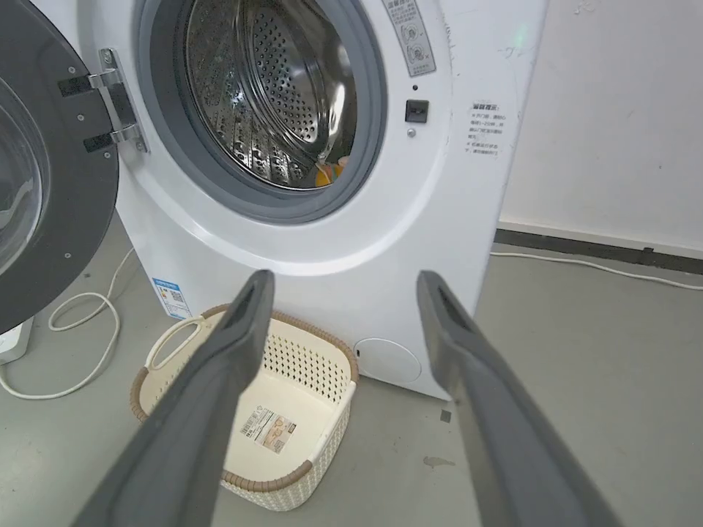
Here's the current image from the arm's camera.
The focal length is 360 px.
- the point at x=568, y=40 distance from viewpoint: 0.692 m
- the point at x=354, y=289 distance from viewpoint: 0.520 m
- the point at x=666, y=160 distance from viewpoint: 0.750 m
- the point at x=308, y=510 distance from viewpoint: 0.509 m
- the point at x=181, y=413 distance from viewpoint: 0.064 m
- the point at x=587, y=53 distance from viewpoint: 0.694 m
